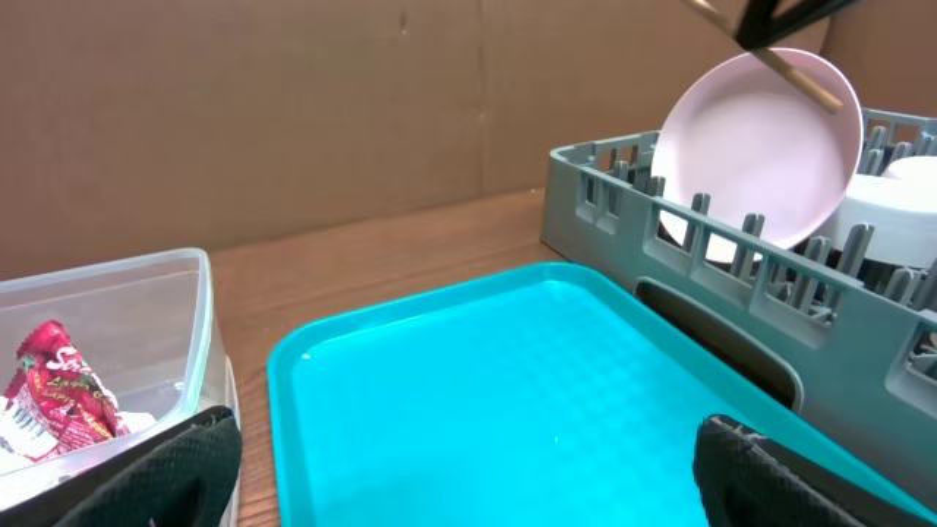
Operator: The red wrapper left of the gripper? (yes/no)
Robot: yes
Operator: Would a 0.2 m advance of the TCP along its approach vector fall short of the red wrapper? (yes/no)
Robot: no
